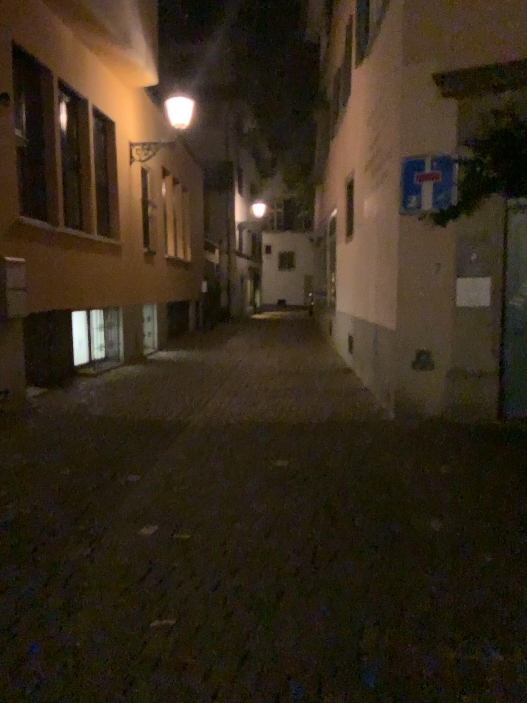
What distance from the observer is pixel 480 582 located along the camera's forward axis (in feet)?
8.99

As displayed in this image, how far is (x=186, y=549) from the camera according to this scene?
314cm

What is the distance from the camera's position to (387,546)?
3121mm

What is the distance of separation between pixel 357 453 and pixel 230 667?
2686mm

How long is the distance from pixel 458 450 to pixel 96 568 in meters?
2.98

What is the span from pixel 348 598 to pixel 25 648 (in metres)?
1.39

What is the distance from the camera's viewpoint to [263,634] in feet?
7.87

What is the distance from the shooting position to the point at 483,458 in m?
4.42

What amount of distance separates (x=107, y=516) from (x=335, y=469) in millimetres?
1696

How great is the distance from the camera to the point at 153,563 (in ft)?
9.84

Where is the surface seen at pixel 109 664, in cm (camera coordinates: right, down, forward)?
(-59, 124, 222)

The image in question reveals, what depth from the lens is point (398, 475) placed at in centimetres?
417

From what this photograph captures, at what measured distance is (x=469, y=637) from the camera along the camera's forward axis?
2.36 metres

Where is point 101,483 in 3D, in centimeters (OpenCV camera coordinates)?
(-115, 100, 412)

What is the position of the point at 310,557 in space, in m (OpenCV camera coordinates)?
(0.25, 1.12, 3.03)

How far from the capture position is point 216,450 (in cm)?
490
